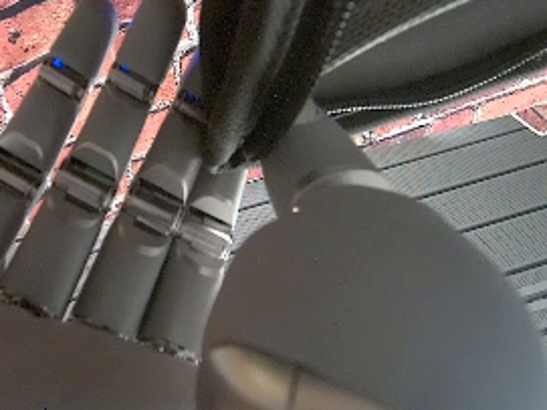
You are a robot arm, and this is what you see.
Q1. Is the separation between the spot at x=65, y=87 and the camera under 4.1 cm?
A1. Nope

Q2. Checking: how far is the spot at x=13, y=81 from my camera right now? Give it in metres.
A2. Approximately 0.548 m

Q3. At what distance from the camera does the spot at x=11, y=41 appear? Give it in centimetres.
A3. Approximately 52.1 cm

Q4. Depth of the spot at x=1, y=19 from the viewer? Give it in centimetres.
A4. Approximately 50.1 cm

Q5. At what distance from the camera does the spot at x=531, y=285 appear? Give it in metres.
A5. Approximately 1.721 m

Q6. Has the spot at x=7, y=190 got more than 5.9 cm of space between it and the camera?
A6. Yep

